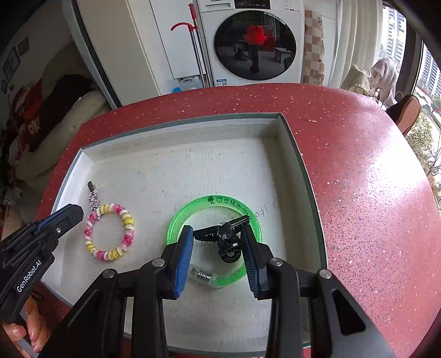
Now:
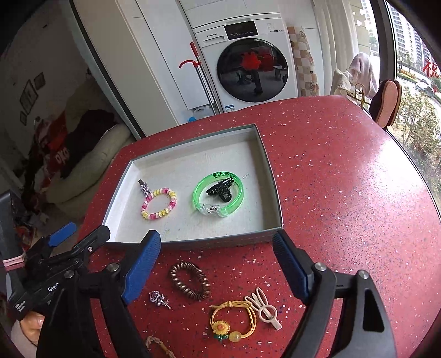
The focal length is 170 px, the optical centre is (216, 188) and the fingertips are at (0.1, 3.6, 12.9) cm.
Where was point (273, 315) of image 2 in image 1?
out of view
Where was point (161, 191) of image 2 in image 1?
[111, 209]
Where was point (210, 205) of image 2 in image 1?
[198, 266]
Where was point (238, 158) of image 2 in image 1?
[247, 168]
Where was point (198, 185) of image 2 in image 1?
[178, 215]
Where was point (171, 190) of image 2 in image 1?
[127, 213]
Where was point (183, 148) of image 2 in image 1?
[159, 134]
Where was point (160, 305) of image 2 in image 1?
out of view
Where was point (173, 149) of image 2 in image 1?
[144, 136]
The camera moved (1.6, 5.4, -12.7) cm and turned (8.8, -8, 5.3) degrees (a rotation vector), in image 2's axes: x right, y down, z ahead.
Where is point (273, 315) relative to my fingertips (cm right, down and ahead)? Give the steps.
In image 1: out of view, so can't triangulate
Depth ~ 13.3 cm
Right of the camera ~ 6.0 cm
Down from the camera ~ 13.4 cm
From the fingertips = (right, down, depth) - fingertips = (6.0, 13.4, 13.3) - (0.1, 3.6, 12.9) = (5.9, 9.8, 0.4) cm
If I closed now, would that point be between the fingertips? no
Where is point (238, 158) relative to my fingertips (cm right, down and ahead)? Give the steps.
In image 1: (247, 168)
Lens distortion: small
With the camera's turn undone = (247, 168) rotated by (-8.8, 8, -5.3) degrees = (271, 190)
Shift in x = 271 - 238 = 33 px
Pixels from centre = 271 - 216 = 55 px
Depth = (focal length * move right - pixels from centre * move ahead) / shift = (170 * 1.6 - 55 * (-12.7)) / 33 = (272 - (-698.5)) / 33 = 970.5 / 33 = 29.4 cm
Right of the camera ~ 4.0 cm
Down from the camera ~ -5.2 cm
From the fingertips = (right, down, depth) - fingertips = (4.0, -5.2, 29.4) - (0.1, 3.6, 12.9) = (3.9, -8.8, 16.5) cm
If I closed now, would that point be between the fingertips? no
